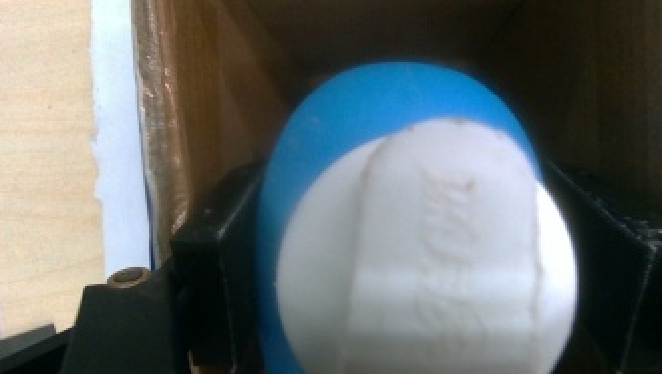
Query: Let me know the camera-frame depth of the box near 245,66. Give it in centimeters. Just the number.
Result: 12.6
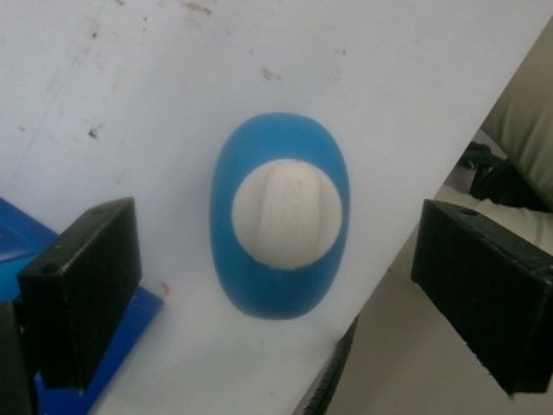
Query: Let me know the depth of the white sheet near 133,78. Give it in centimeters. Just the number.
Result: 28.2
